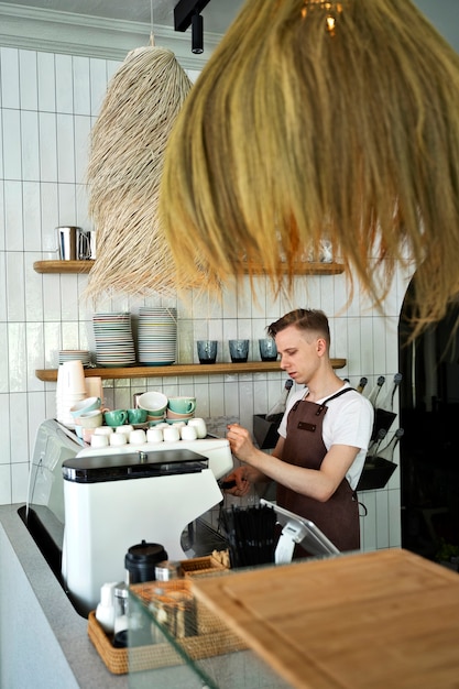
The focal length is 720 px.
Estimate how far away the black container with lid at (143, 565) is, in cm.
147.3
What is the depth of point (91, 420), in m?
2.43
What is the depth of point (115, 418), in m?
2.42
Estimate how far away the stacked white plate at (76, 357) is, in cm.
324.6
